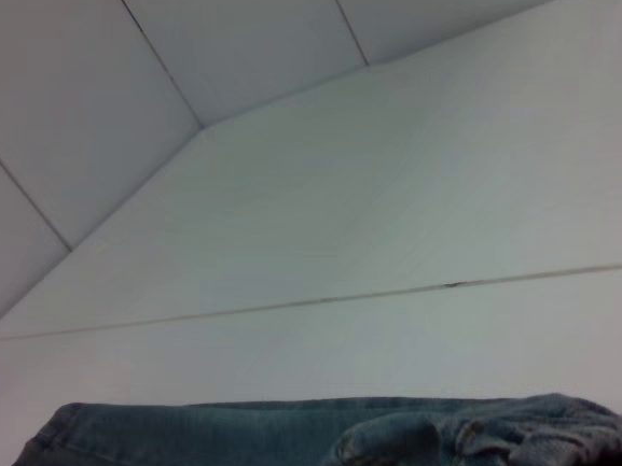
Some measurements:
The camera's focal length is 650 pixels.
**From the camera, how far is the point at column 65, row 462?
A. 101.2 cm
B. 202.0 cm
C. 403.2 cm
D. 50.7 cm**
D.

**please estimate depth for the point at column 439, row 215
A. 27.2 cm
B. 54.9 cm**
B.

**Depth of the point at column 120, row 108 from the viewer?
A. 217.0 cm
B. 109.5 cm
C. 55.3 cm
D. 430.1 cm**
B.

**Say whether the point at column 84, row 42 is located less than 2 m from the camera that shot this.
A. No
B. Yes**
B.

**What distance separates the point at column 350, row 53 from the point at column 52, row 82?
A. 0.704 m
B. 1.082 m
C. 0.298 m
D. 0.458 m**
D.

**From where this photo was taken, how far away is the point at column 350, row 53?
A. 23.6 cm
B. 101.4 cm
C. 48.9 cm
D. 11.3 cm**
B.

